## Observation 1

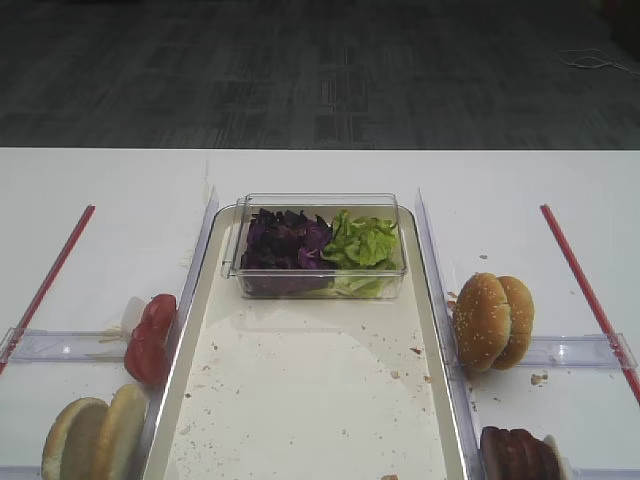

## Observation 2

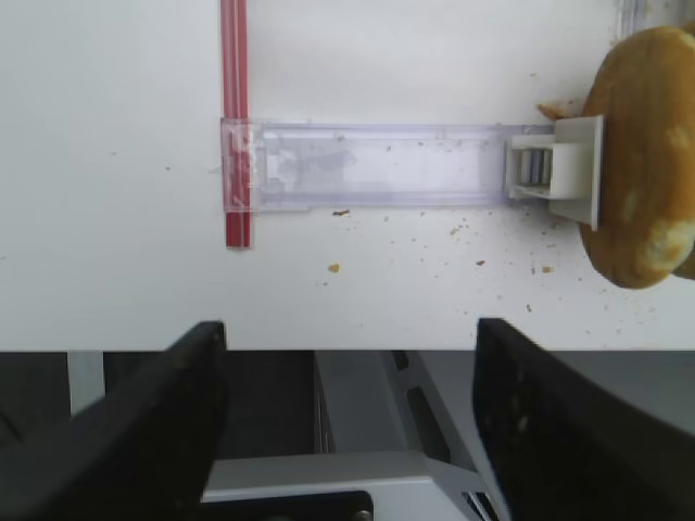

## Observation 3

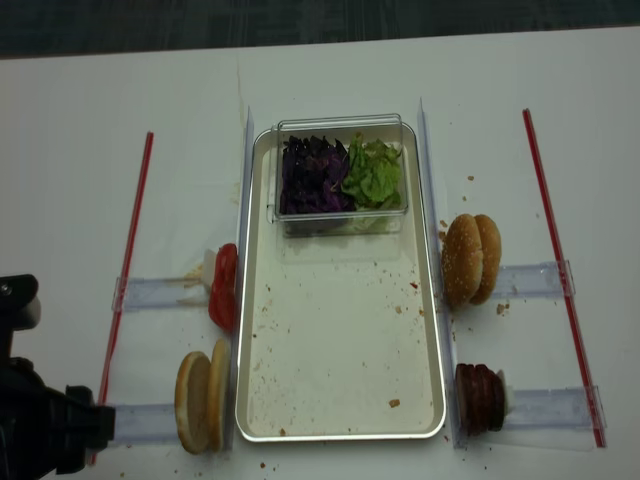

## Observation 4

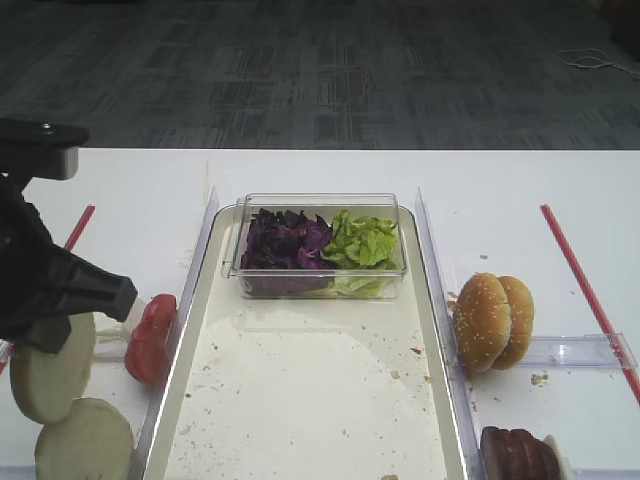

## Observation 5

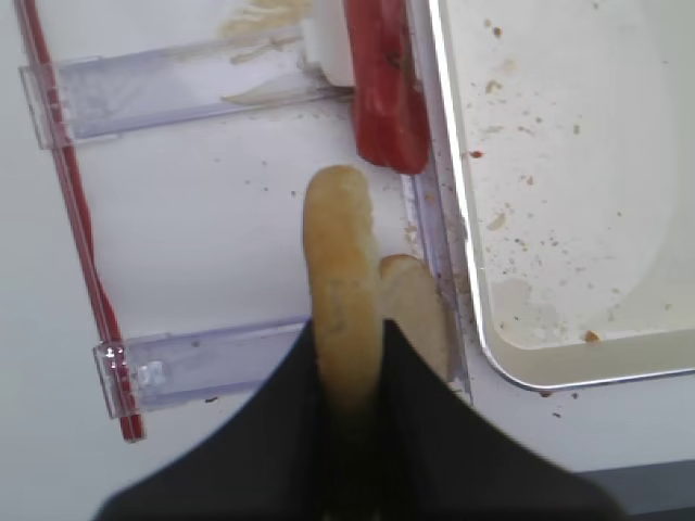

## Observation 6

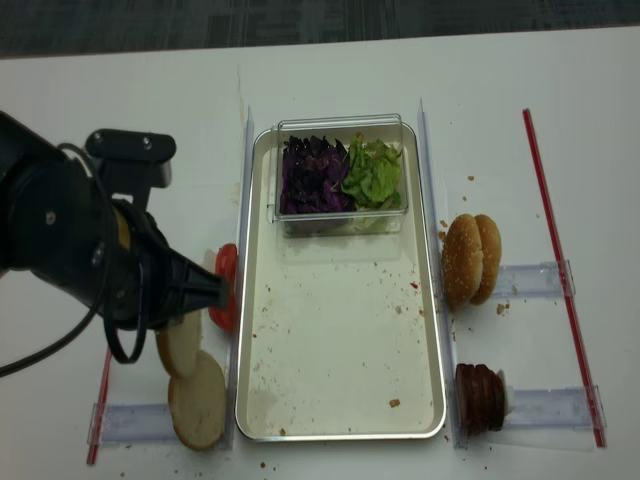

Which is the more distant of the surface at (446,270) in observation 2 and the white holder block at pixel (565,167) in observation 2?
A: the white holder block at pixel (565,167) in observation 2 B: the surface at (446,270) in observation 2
B

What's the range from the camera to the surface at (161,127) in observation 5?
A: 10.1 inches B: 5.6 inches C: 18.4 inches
A

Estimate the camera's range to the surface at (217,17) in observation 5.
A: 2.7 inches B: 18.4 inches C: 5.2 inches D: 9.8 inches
D

